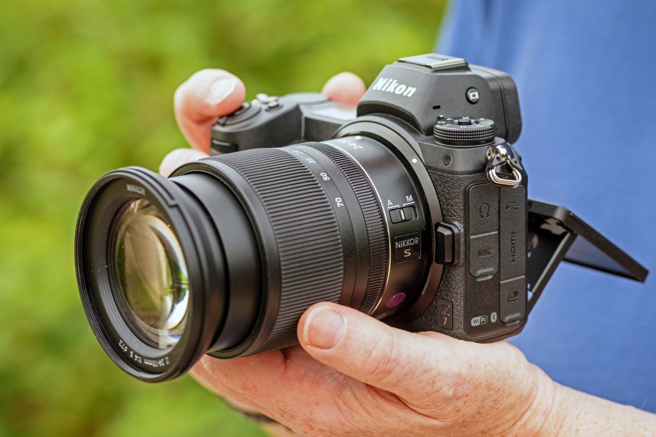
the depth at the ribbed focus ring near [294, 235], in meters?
0.443
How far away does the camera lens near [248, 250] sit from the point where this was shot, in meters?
0.435
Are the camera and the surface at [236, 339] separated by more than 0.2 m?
yes
